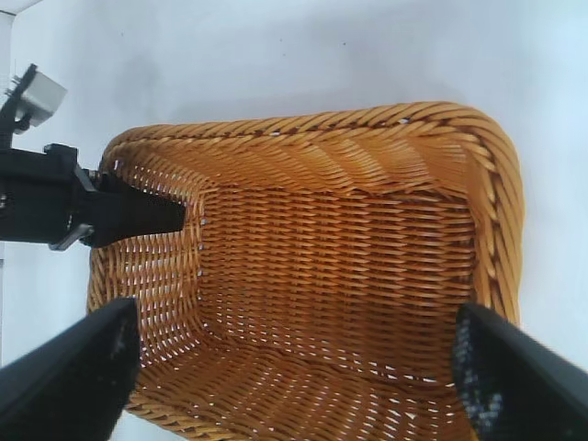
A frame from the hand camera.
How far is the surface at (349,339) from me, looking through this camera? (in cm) Around 31.1 cm.
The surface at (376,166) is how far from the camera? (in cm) Around 25.6 cm.
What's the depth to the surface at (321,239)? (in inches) Around 12.9 in.
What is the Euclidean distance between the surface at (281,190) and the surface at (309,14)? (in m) Around 0.131 m.
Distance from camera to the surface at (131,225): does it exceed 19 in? Nope.
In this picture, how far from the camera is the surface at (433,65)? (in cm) Around 29.1 cm.
